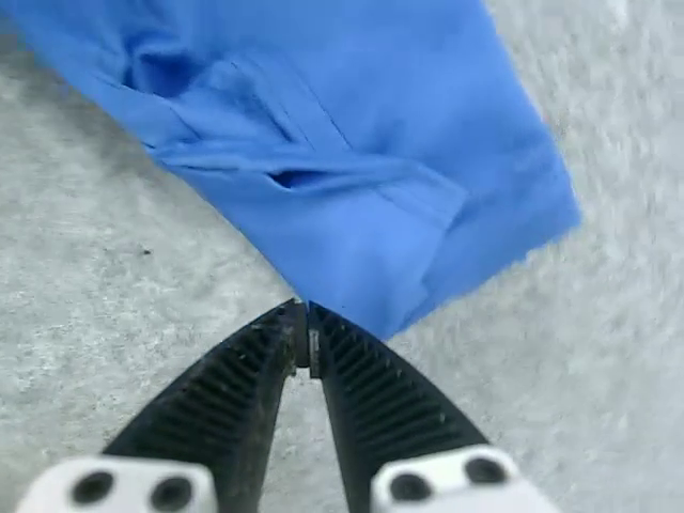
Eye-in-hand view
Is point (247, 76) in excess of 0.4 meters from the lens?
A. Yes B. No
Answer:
B.
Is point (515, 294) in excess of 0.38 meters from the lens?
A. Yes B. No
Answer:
B.
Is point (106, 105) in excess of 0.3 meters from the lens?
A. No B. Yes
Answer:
A.
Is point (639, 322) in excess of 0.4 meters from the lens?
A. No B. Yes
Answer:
A.
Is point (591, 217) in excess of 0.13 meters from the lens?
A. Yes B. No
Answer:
A.
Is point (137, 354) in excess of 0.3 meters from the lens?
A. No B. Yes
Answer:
A.
